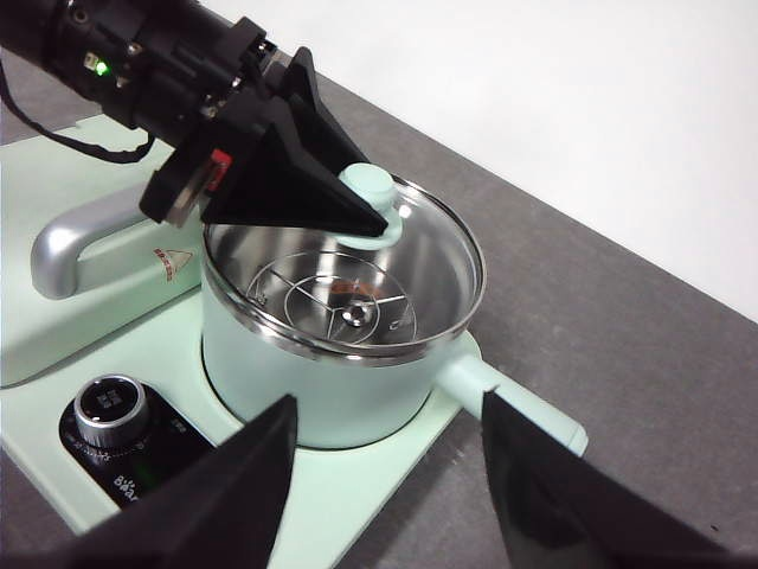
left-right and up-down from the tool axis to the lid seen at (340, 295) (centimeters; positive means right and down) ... [-3.2, 6.4]
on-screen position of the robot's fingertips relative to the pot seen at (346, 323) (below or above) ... below
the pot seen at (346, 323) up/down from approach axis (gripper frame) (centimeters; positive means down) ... 7.6
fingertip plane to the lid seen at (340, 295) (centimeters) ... 22.4
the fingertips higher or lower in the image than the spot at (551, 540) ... higher
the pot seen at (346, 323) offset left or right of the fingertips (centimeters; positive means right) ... -2.8
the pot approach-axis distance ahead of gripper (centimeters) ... 20.5
